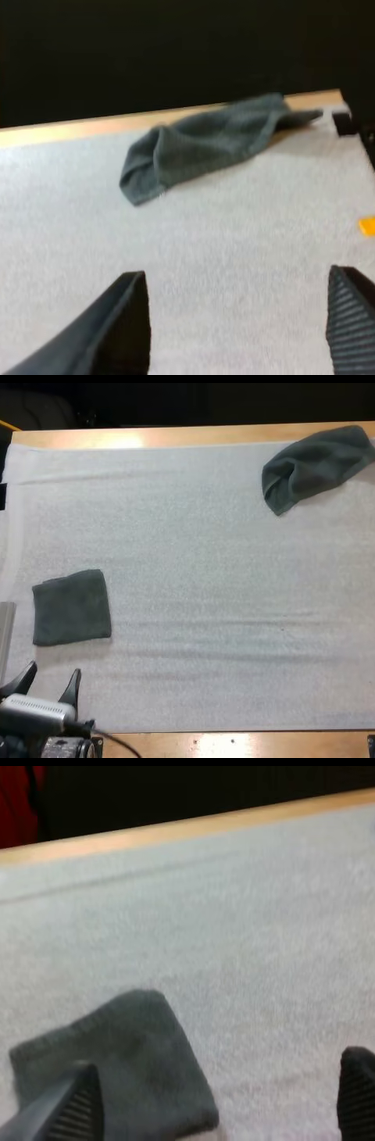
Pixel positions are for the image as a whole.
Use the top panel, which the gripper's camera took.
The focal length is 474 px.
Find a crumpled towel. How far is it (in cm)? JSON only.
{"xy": [209, 144], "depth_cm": 64.4}
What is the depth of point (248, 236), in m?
0.538
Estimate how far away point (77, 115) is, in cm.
124.5
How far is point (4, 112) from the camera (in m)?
1.295
